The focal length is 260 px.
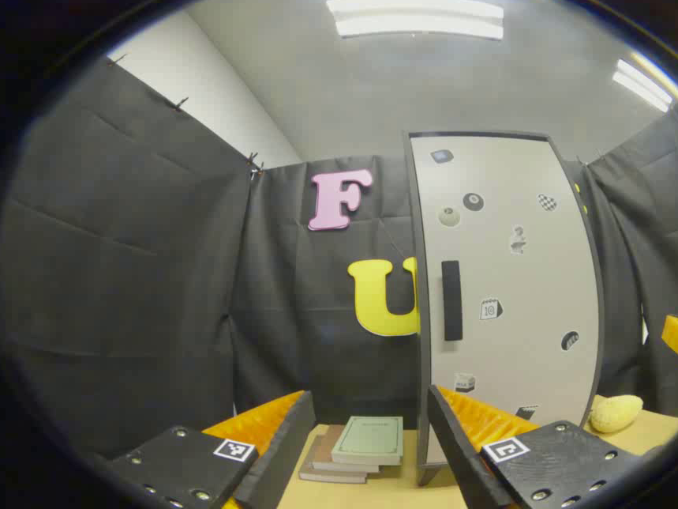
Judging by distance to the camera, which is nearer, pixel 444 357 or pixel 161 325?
pixel 444 357

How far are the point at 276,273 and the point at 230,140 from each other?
1.230 meters

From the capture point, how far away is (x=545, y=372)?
11.65 inches

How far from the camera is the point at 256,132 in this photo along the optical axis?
6.128 feet

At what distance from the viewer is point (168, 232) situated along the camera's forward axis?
2.541ft

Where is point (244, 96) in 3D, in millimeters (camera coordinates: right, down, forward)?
(-850, -1501, 1624)

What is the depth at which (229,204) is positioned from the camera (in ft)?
3.679

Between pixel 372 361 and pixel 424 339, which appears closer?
pixel 424 339

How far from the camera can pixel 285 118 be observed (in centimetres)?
218.0

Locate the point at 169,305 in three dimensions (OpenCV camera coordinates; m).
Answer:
(-0.609, 0.191, 0.729)

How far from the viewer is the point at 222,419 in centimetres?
74.3

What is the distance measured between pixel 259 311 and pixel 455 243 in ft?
2.762

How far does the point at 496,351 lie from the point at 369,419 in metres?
0.581

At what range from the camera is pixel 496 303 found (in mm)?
371

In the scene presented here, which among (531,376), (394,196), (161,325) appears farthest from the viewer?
(394,196)

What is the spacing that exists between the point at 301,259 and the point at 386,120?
198.1 centimetres

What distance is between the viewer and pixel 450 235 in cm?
43.2

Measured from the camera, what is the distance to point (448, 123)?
2.034 m

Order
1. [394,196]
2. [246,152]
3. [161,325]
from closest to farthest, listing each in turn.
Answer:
[161,325], [394,196], [246,152]

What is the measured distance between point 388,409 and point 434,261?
718 mm

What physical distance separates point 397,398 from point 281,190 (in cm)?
117.2

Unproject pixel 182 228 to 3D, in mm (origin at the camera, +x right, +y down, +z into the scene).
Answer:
(-613, -122, 843)

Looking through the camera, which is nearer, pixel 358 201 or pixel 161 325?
pixel 161 325
